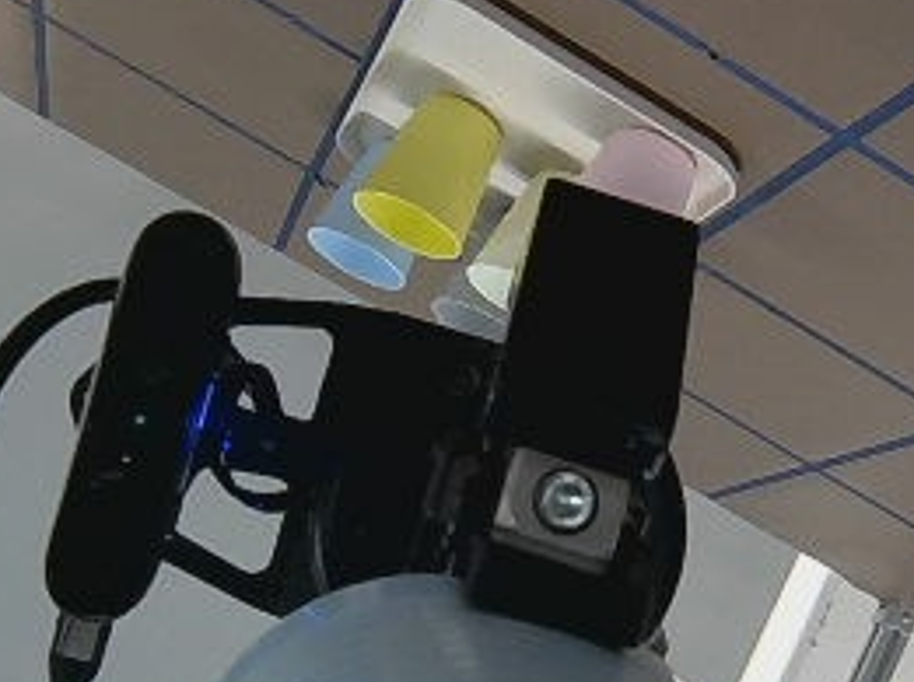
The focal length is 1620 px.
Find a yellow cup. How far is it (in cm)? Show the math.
Position in the image: (421, 201)
Opposite edges: (396, 243), (483, 112)
Size in pixels = √((483 - 396)² + (243 - 112)²) = 157 px
True size ≈ 10.0 cm
Depth = focal length · true size / size in pixels = 1620 · 10.0 / 157 = 103.2 cm
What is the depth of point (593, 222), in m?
0.252
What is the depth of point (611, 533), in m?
0.213
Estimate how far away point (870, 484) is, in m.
1.346
